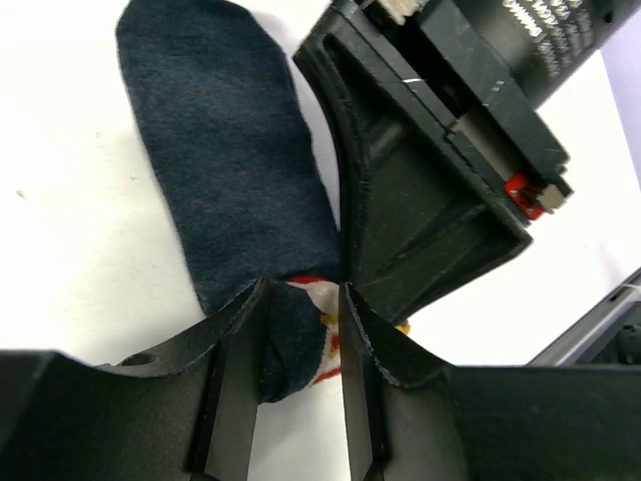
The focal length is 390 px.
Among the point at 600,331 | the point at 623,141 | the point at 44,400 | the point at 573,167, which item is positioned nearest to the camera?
the point at 44,400

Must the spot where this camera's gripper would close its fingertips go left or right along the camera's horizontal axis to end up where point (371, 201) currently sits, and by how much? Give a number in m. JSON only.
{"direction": "right", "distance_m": 0.024}

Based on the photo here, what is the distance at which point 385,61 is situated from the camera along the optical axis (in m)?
0.11

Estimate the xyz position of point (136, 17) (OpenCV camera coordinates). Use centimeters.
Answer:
(-7.7, -9.5, 16.3)

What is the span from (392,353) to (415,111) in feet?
0.23

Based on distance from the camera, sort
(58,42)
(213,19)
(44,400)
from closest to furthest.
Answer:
(44,400), (58,42), (213,19)

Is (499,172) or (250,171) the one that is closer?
(499,172)

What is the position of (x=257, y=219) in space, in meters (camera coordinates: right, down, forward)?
(-0.028, -0.010, 0.177)

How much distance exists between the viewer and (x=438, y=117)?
114mm

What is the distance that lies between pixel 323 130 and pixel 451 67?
11.3cm

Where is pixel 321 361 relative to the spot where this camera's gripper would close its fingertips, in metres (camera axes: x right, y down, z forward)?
(0.007, 0.031, 0.011)

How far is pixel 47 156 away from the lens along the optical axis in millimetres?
136

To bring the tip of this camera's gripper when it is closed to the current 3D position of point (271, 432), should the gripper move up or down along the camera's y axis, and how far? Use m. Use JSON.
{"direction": "down", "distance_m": 0.063}

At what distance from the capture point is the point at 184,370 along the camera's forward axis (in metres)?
0.06

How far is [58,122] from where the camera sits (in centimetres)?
14.0

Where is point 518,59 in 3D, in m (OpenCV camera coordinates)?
(0.059, -0.054, 0.115)

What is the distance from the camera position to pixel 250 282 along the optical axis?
170 mm

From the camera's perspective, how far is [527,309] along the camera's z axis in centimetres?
30.6

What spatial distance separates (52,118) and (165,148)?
0.04 m

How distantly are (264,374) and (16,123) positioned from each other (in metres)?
0.12

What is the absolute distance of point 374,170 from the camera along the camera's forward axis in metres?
0.13

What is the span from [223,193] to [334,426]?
0.391 feet

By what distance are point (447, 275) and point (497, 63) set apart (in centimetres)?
7.5

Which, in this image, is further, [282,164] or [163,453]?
[282,164]

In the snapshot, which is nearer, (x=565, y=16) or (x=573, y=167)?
(x=565, y=16)

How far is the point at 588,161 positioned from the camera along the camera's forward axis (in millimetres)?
444

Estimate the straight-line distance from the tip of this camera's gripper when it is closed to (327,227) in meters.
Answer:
0.06
